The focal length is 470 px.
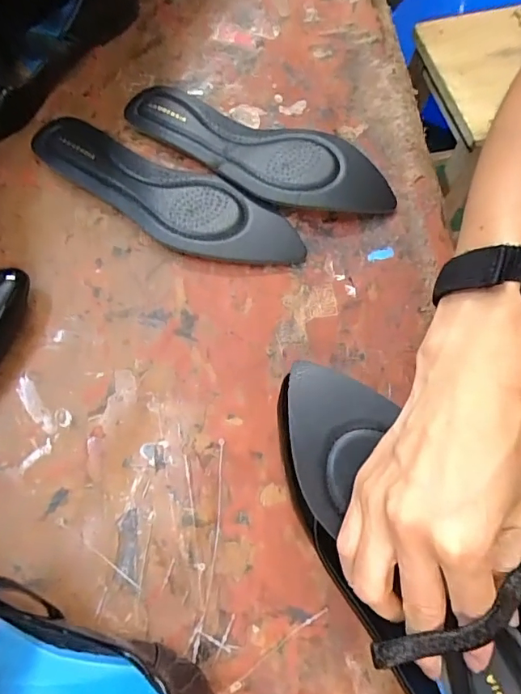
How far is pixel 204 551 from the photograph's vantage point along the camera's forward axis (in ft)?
0.94

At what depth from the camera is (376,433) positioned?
26.9cm

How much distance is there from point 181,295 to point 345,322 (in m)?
0.12

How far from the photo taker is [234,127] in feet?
1.29

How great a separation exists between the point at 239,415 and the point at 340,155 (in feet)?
0.72

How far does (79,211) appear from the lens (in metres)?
0.38

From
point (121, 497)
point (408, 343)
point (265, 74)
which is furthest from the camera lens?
point (265, 74)

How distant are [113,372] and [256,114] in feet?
0.83

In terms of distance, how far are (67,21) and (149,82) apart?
0.12 metres

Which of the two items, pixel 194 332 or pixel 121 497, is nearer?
pixel 121 497

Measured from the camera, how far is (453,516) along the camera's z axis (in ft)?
0.64

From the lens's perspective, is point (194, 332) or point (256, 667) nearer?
point (256, 667)

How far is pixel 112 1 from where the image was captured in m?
0.45

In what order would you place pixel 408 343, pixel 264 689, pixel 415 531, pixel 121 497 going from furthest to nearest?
pixel 408 343 → pixel 121 497 → pixel 264 689 → pixel 415 531

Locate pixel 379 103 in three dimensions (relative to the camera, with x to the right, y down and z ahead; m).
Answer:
(0.105, -0.213, 0.416)

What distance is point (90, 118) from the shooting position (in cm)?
41.3

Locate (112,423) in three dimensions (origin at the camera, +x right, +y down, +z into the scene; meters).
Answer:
(-0.097, 0.050, 0.313)

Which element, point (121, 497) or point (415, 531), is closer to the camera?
point (415, 531)

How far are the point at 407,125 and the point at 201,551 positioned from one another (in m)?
0.37

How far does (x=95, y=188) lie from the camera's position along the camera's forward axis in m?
0.38

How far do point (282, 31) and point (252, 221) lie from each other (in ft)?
0.74

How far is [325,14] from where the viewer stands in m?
0.46

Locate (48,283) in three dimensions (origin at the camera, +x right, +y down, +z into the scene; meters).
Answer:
(-0.158, -0.047, 0.352)
